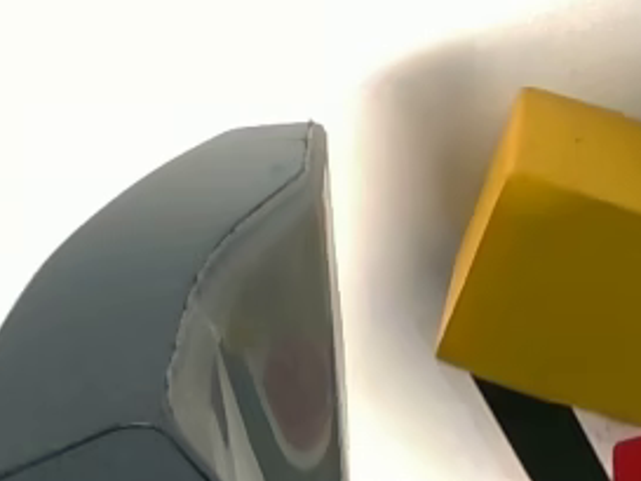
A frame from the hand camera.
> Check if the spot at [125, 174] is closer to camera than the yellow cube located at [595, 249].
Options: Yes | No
No
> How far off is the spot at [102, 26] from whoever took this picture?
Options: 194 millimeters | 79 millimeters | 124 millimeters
194 millimeters
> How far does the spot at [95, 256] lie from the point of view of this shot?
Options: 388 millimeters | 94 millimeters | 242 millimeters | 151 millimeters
94 millimeters
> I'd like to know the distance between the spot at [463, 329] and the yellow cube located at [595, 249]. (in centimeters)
2.8 centimeters.
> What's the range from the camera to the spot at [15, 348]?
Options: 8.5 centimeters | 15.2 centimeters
8.5 centimeters
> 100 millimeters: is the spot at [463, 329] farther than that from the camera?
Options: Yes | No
Yes
